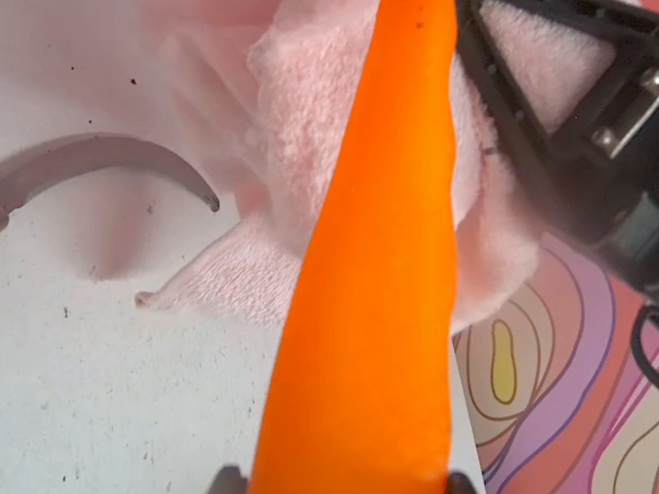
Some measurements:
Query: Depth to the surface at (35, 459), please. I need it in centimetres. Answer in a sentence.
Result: From where the picture was taken, the surface at (35, 459) is about 24.2 centimetres away.
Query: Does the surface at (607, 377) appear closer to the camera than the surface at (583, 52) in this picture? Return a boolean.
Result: False
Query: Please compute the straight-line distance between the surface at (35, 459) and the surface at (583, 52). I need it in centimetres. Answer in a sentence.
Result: The direct distance between the surface at (35, 459) and the surface at (583, 52) works out to 24.1 centimetres.
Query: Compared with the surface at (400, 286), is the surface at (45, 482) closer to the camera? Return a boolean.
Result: False
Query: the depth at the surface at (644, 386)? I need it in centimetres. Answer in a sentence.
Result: By my estimate, the surface at (644, 386) is 69.9 centimetres from the camera.
